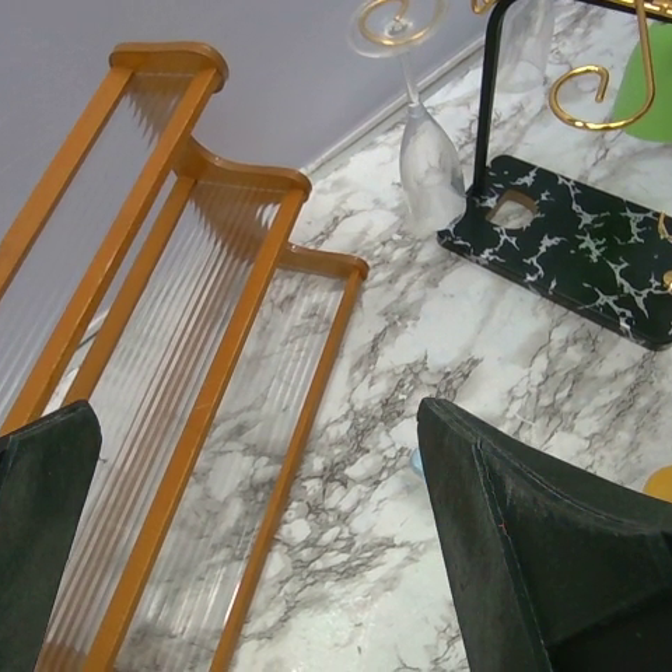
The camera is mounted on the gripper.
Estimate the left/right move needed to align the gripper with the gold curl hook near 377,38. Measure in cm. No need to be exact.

8 centimeters right

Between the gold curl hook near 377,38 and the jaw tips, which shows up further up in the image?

the gold curl hook near 377,38

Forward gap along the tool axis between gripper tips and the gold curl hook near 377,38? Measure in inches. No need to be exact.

around 13 inches

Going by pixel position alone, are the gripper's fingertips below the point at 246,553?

no

